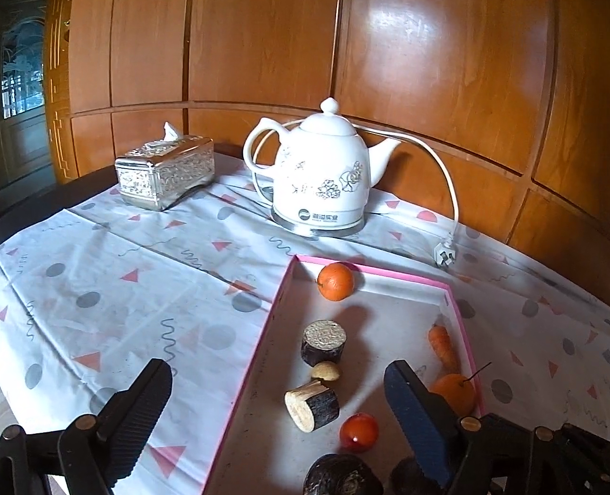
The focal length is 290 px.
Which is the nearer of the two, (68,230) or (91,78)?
(68,230)

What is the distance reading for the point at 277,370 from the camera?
22.1 centimetres

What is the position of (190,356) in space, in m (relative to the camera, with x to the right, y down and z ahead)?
(-0.097, 0.092, 0.223)

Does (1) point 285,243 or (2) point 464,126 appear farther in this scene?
(2) point 464,126

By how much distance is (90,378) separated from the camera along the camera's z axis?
177 millimetres

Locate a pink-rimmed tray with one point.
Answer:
(270, 330)

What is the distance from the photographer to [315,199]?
0.403 meters

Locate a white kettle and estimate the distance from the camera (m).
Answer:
[320,176], 0.388 m

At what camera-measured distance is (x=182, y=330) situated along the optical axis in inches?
9.71

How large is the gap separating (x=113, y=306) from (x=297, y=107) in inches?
18.98

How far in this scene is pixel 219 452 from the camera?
134 millimetres

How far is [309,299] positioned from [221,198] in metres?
0.292

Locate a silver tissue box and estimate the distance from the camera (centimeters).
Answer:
(166, 176), 44.2 centimeters

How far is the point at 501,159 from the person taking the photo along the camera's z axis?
413 mm

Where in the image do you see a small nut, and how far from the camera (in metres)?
(325, 370), 0.198 metres

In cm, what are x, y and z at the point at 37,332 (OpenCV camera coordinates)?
(-27.7, 8.0, 19.9)

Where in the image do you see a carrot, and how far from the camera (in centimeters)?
[442, 346], 24.7 centimeters

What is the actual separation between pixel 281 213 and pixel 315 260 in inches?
5.64

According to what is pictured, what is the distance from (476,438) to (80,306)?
0.348 meters

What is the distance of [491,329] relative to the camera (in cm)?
29.4

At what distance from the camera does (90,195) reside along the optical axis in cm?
50.5

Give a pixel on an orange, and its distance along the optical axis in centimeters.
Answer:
[336,281], 29.2 centimeters

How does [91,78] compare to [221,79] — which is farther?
[91,78]
